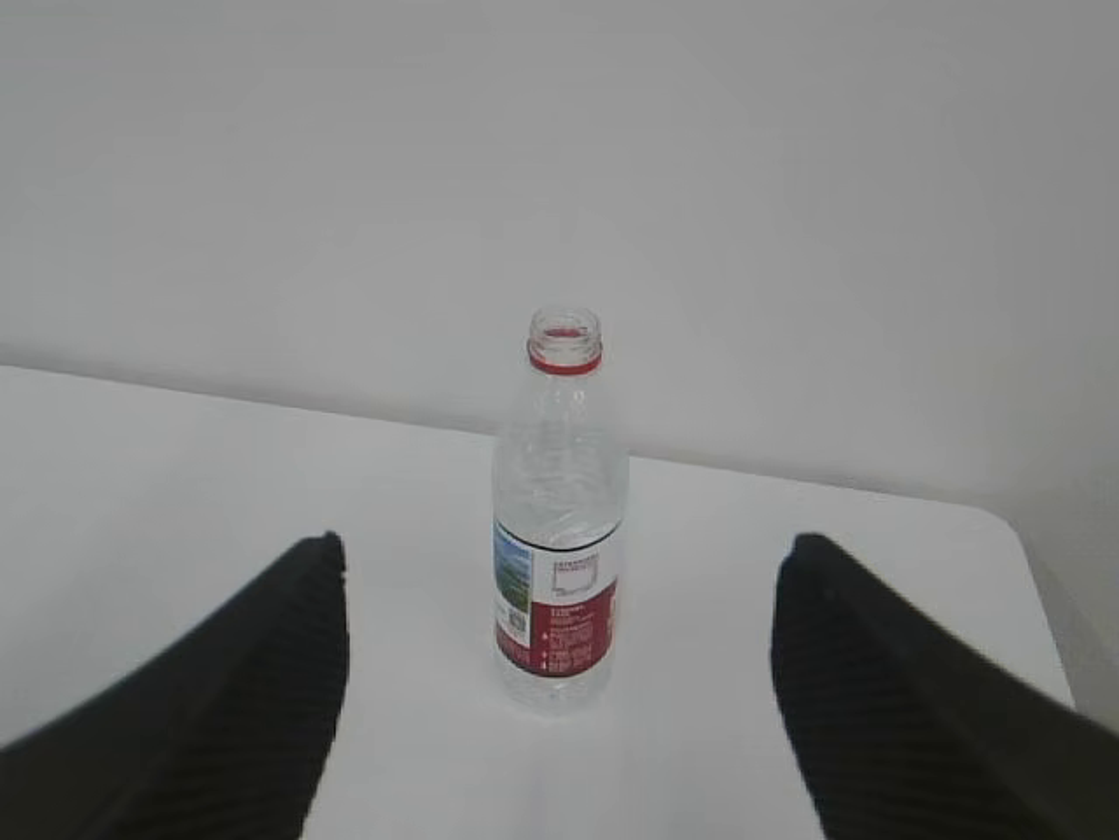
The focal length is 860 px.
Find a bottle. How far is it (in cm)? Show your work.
Pixel: (560, 515)
Opposite edges: (493, 494), (626, 494)
Apparent size = 626 − 493 = 133 px
Real size ≈ 6.1 cm
Distance = focal length × real size ÷ apparent size = 860 × 6.1 ÷ 133 = 39.4 cm
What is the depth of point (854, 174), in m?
0.498
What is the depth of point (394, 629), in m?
0.502
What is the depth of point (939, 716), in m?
0.076
